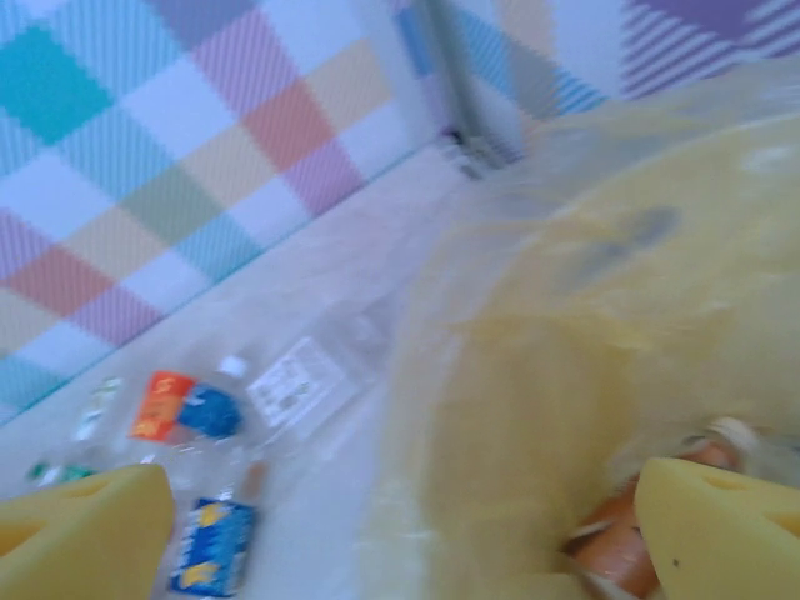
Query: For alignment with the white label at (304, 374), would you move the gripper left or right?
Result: left
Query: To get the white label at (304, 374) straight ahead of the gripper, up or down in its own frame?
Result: down
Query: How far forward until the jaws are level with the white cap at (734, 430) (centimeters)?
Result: 20.4
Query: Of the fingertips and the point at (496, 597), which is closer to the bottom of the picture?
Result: the point at (496, 597)
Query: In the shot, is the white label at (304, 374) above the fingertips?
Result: yes
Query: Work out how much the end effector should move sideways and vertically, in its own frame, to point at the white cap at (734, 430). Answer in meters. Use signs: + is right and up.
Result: 0.240, -0.163
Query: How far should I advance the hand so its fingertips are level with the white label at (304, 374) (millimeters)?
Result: 345
